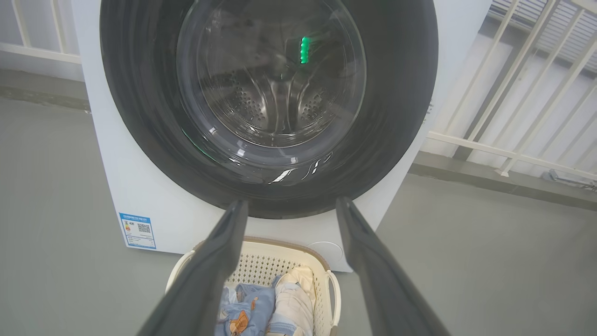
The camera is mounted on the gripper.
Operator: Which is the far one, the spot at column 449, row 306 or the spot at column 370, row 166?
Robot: spot at column 449, row 306
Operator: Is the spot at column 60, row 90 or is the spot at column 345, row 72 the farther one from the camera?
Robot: spot at column 60, row 90
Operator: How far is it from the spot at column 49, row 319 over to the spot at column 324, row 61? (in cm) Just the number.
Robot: 72
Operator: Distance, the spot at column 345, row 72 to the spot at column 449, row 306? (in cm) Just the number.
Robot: 72
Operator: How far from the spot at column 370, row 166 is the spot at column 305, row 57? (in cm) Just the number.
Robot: 22
